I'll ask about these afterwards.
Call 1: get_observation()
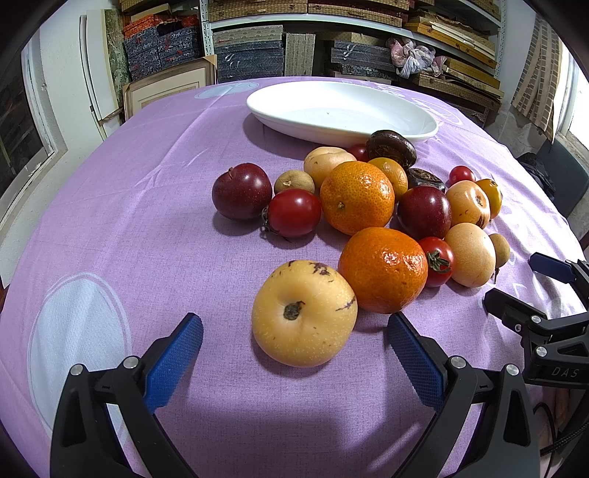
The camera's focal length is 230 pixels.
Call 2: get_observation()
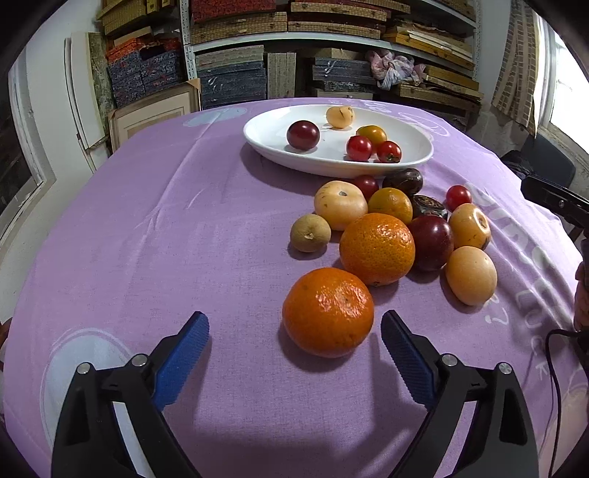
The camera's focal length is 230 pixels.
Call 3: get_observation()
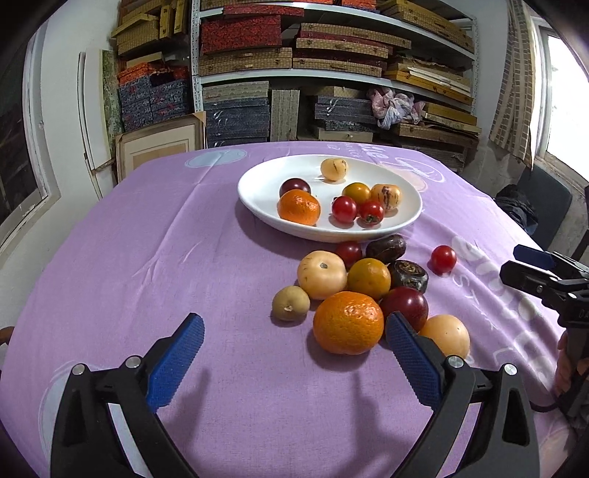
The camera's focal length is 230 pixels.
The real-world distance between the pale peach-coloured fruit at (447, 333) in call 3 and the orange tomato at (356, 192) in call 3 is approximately 7.7 inches.
